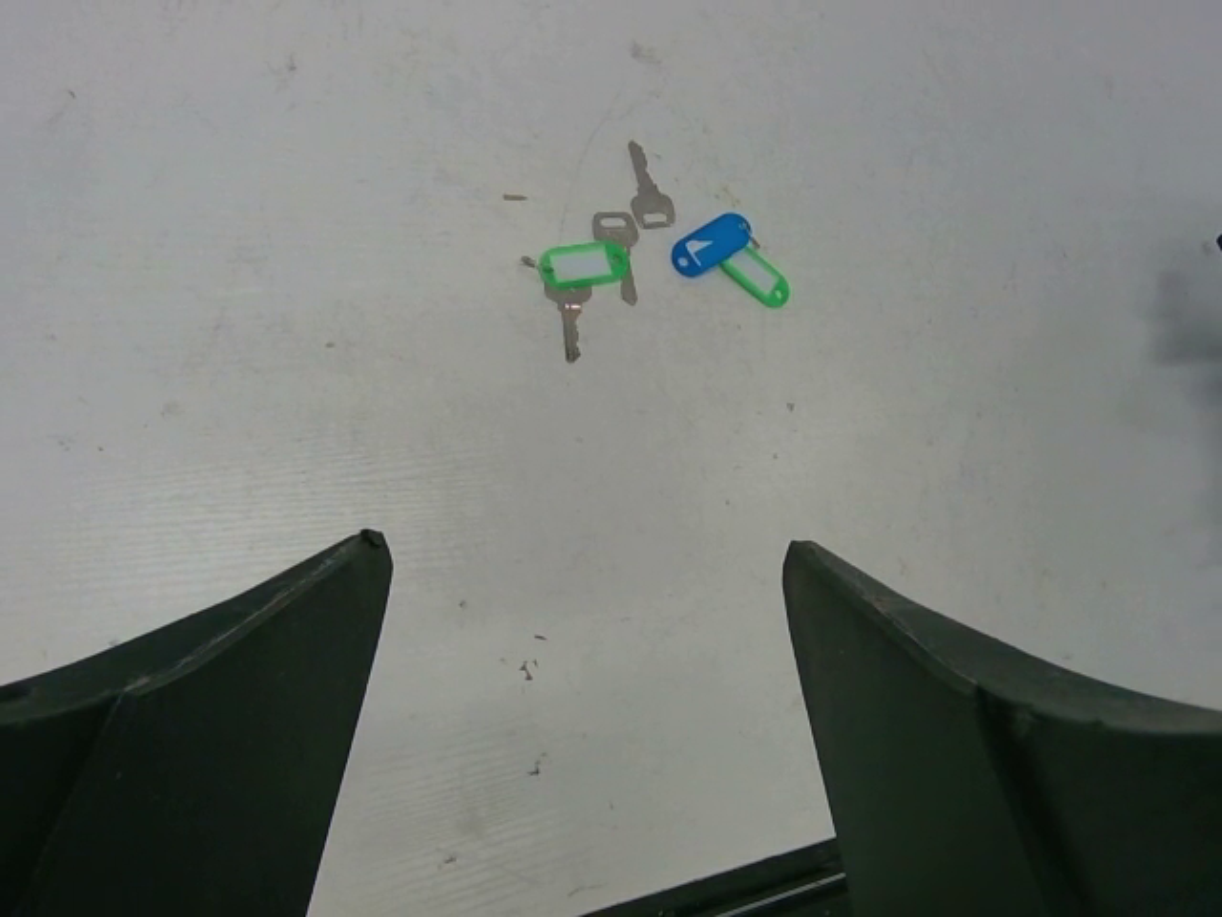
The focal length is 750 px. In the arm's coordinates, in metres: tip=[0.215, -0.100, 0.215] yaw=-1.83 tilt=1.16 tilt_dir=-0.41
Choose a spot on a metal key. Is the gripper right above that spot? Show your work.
Metal key: pixel (613, 228)
Where the gripper would land: (455, 609)
Offset right in the picture ≈ 0.070 m
Offset up in the picture ≈ 0.203 m
Picture right, in the arm's axes = (cos(yaw), sin(yaw)) = (cos(-1.83), sin(-1.83)) = (-0.256, -0.967)
Picture up, in the arm's axes = (-sin(yaw), cos(yaw)) = (0.967, -0.256)
Move = offset right × picture right + offset up × picture up = 0.070 × (-0.256, -0.967) + 0.203 × (0.967, -0.256) = (0.178, -0.120) m
Target = tip + move = (0.215, -0.100) + (0.178, -0.120) = (0.393, -0.220) m
Length of the move = √(0.178² + (-0.120)²) = 0.215 m
Lined up (within 0.02 m)? 0.215 ≥ 0.02, so no
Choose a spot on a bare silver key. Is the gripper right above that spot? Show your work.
Bare silver key: pixel (569, 300)
Where the gripper would land: (455, 609)
Offset right in the picture ≈ 0.048 m
Offset up in the picture ≈ 0.158 m
Picture right, in the arm's axes = (cos(yaw), sin(yaw)) = (cos(-1.83), sin(-1.83)) = (-0.256, -0.967)
Picture up, in the arm's axes = (-sin(yaw), cos(yaw)) = (0.967, -0.256)
Move = offset right × picture right + offset up × picture up = 0.048 × (-0.256, -0.967) + 0.158 × (0.967, -0.256) = (0.140, -0.087) m
Target = tip + move = (0.215, -0.100) + (0.140, -0.087) = (0.355, -0.187) m
Length of the move = √(0.140² + (-0.087)²) = 0.165 m
Lined up (within 0.02 m)? 0.165 ≥ 0.02, so no
